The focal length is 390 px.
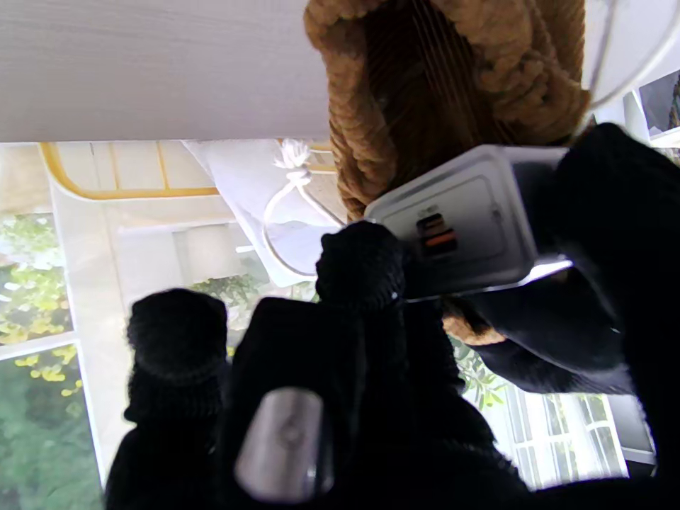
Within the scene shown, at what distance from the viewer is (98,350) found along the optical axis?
391 mm

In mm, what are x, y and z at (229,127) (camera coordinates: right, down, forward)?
(-136, -157, 472)

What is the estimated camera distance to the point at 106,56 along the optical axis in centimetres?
29.3

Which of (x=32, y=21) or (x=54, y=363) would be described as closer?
(x=32, y=21)

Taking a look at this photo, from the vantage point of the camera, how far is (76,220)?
405mm

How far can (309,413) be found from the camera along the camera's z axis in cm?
6.0

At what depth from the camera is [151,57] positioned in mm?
308

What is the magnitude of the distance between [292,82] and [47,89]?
0.221m

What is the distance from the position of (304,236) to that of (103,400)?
31.1 centimetres

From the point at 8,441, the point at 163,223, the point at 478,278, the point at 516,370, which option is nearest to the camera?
the point at 478,278

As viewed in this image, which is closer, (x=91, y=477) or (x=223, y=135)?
(x=91, y=477)

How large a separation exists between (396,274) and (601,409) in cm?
117.7

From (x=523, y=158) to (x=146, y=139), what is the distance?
46.3 centimetres

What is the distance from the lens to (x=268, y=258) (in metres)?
0.519

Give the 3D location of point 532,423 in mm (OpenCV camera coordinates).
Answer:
(420, 368, 860)

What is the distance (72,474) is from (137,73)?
375mm

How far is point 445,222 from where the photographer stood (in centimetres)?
9.6

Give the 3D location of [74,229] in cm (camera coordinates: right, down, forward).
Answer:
(-28.4, -2.8, 40.2)

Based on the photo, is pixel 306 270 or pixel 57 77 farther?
pixel 306 270

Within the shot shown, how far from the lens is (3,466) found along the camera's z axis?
328 mm

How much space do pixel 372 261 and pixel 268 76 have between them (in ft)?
1.163

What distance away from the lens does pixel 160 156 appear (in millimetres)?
472

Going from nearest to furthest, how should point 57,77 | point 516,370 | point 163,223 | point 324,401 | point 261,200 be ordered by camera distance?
point 324,401
point 516,370
point 57,77
point 163,223
point 261,200
